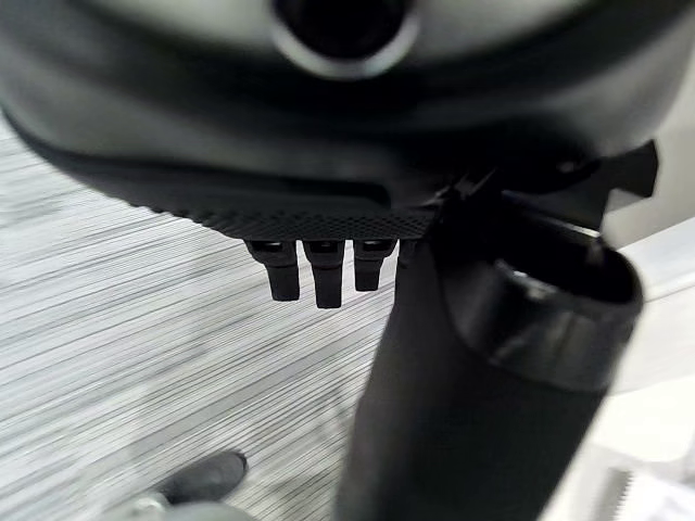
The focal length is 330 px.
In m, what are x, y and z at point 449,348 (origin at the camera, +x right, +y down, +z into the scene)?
(0.018, 0.016, 0.070)

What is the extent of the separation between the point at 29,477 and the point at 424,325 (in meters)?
0.68

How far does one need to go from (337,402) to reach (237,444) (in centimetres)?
17.3

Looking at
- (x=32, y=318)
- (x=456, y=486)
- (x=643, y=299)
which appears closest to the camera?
(x=643, y=299)

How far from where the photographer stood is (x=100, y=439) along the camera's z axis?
48.7 centimetres

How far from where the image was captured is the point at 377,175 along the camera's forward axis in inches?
2.39

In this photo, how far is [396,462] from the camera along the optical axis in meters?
0.09

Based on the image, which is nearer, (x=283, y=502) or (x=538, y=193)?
(x=538, y=193)

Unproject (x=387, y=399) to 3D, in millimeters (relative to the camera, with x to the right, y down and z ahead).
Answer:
(6, 34, 88)

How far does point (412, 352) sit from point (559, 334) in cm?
3.1

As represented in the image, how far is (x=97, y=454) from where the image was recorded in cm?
48.1

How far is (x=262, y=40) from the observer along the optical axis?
1.70 inches

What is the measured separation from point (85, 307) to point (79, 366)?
89 mm

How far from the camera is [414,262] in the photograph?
78 millimetres

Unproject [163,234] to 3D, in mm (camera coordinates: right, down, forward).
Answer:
(-340, -65, 562)

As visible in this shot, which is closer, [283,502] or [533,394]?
[533,394]

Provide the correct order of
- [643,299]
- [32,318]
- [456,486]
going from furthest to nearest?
[32,318]
[456,486]
[643,299]

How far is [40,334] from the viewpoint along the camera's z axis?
0.49 m

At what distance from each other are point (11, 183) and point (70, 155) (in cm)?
69.1

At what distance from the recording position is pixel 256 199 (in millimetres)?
66

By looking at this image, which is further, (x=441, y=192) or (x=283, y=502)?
(x=283, y=502)

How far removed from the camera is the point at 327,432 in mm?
575

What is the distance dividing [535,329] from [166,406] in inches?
23.78
